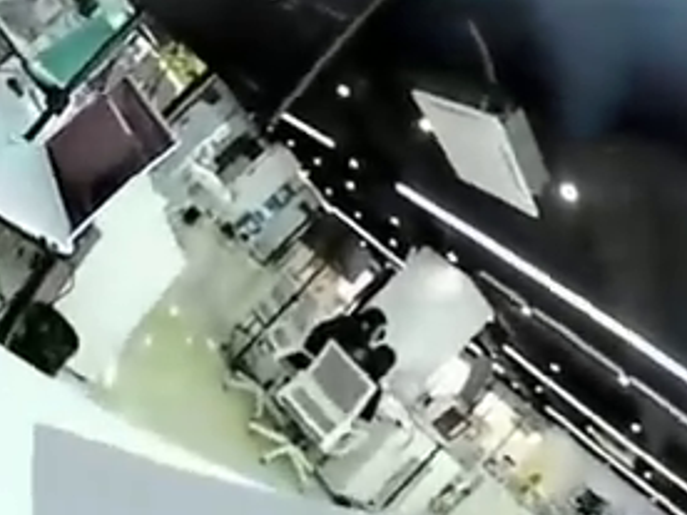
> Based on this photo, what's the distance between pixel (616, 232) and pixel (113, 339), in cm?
318 cm
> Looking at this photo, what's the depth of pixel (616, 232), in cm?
330 cm
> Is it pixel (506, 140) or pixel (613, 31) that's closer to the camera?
pixel (613, 31)
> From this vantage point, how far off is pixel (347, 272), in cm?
499 cm
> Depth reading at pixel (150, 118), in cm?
85 cm
